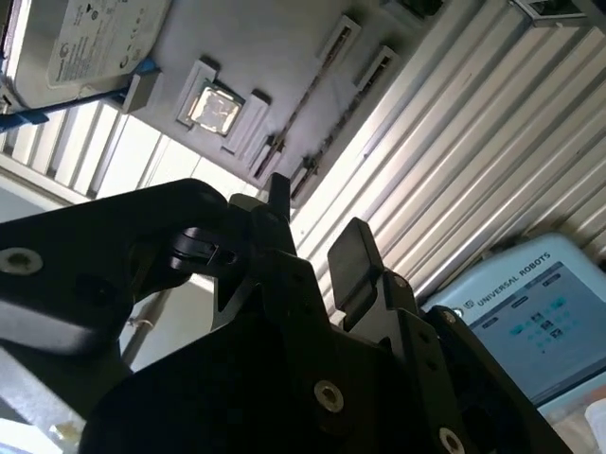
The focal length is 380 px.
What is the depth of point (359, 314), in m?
0.12
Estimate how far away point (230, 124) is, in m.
0.31
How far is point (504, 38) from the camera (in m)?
0.29
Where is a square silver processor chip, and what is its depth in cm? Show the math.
Location: (215, 109)
Opposite edges: (196, 99), (233, 120)
Apparent size = √((233 − 196)² + (120 − 99)²) = 43 px
Actual size ≈ 3.4 cm
Depth = focal length × actual size ÷ apparent size = 380 × 3.4 ÷ 43 = 30.0 cm
